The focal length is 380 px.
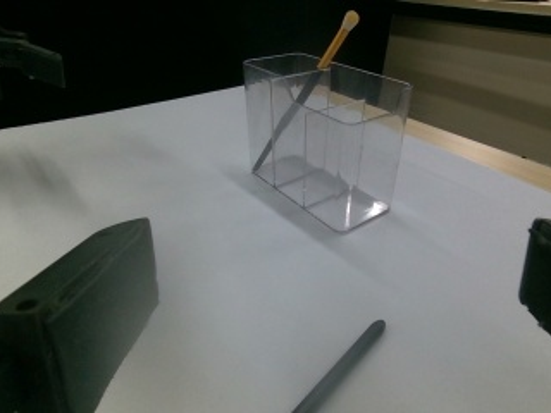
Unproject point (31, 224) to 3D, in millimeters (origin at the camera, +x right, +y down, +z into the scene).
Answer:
(-181, 13, 291)

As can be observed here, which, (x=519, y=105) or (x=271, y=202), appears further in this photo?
(x=519, y=105)

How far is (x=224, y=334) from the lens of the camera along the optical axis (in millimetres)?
202

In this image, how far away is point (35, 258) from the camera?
0.848 feet

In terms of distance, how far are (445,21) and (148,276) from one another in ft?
5.13

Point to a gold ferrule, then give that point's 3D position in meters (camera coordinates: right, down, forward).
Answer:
(336,45), at (0.048, -0.126, 0.289)

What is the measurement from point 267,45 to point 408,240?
2.315ft

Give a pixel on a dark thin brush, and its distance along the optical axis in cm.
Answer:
[338, 367], 17.7 cm

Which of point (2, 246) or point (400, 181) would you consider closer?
point (2, 246)

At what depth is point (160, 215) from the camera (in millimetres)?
296

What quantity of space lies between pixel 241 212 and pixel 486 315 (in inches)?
7.20

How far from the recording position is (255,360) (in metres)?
0.19

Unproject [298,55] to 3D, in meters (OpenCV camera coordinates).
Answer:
(0.020, -0.127, 0.314)

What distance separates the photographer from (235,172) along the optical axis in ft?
1.15

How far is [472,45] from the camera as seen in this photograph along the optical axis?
1294 millimetres

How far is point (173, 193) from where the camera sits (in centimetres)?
32.3

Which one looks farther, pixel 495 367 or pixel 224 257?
pixel 224 257

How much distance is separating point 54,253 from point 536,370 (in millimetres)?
295

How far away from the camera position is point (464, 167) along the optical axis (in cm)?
35.0

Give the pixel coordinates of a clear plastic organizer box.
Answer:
(329, 143)
